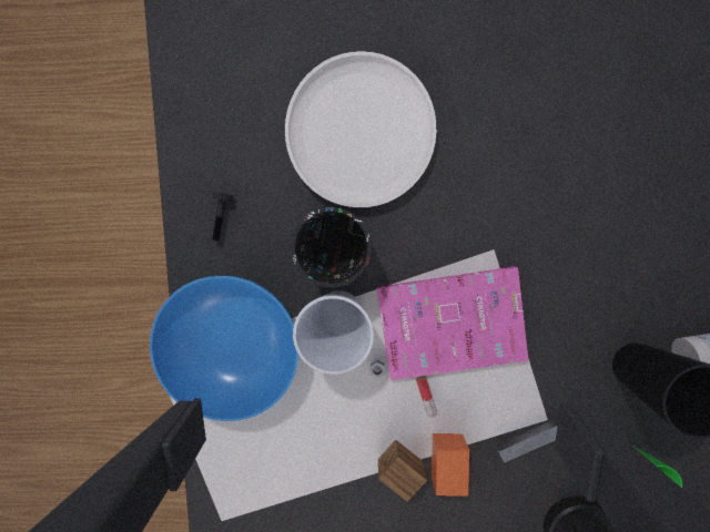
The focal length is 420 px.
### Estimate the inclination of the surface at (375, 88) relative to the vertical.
90 degrees

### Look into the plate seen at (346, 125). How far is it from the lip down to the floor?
1.6 cm

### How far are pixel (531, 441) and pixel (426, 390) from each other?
15.5 cm

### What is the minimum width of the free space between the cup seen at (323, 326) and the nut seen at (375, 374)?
4.8 cm

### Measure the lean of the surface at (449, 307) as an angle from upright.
90 degrees

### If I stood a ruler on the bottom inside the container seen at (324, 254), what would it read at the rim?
10.2 cm

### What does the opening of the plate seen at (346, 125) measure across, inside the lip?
17.4 cm

